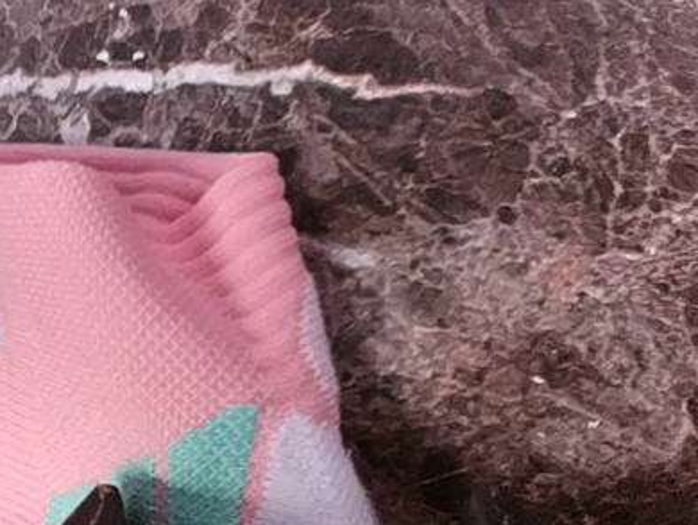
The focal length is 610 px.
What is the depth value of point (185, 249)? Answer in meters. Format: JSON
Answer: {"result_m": 0.094}
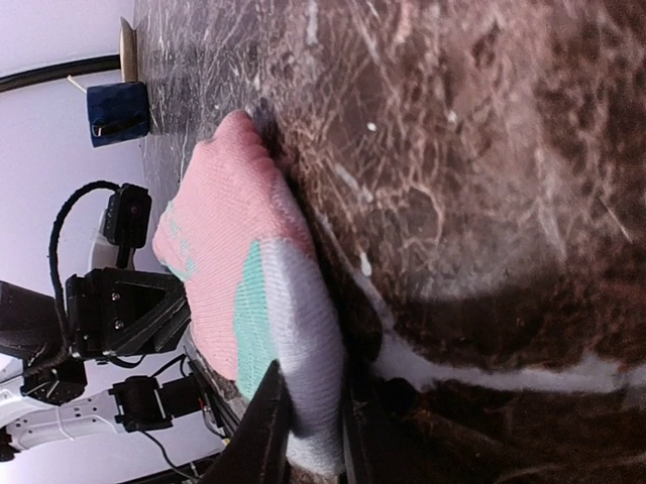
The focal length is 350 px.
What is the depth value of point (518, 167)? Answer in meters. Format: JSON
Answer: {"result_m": 0.041}
